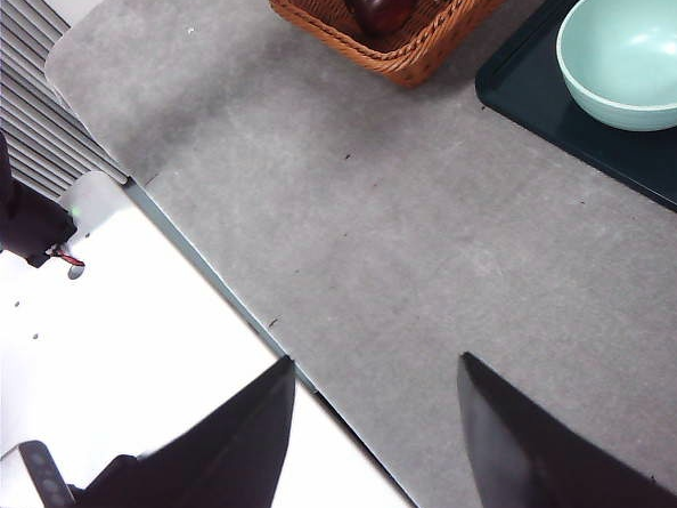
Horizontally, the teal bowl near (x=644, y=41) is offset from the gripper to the right.
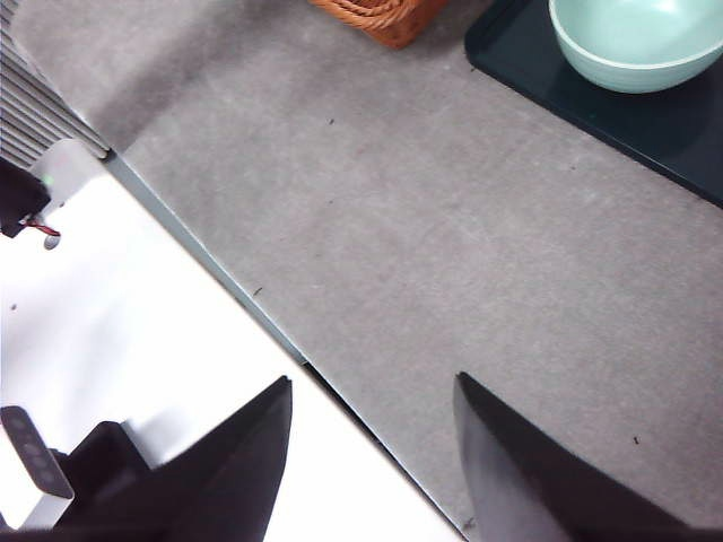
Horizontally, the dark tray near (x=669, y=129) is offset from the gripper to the right.
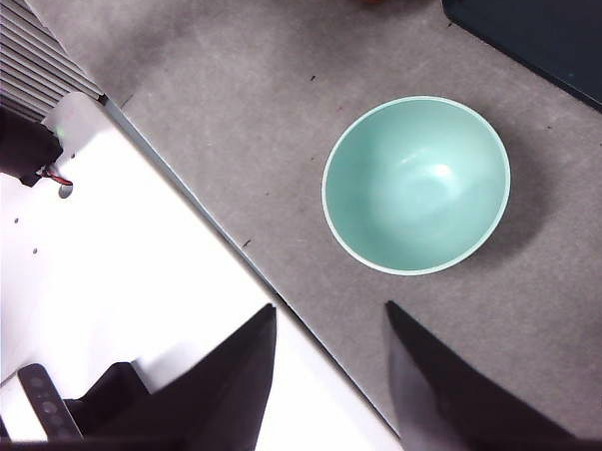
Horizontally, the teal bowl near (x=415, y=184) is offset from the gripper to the right.
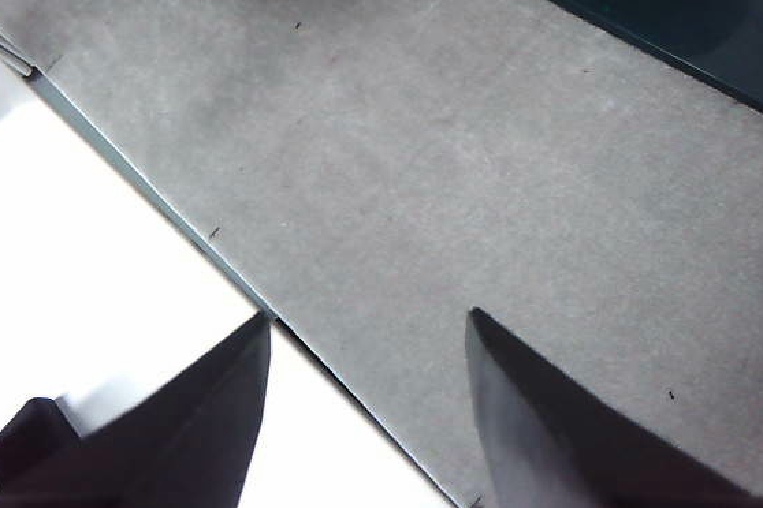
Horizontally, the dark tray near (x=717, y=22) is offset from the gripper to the right.
